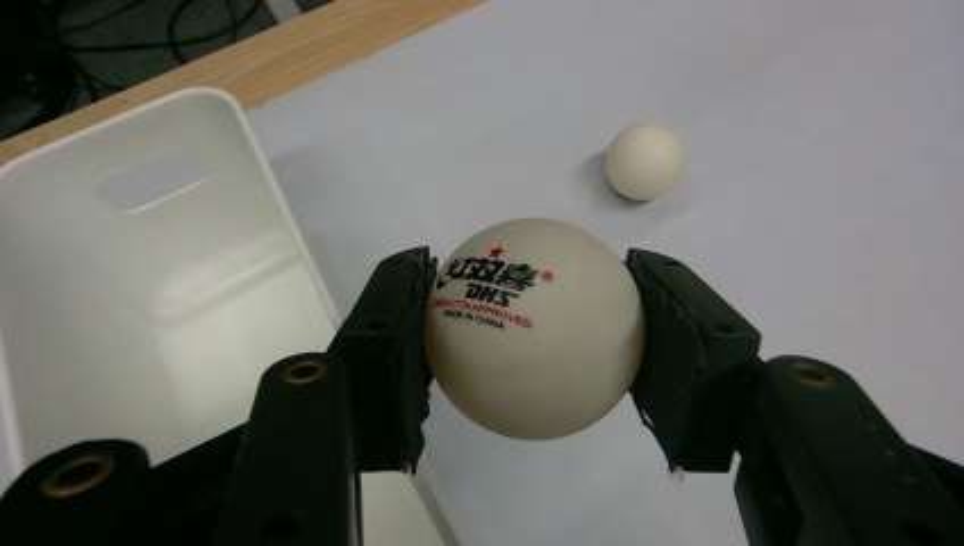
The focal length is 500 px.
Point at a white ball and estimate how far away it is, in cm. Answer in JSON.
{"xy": [646, 153], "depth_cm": 24.2}
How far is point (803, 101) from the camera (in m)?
0.30
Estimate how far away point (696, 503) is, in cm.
20.5
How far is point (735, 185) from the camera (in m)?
0.27
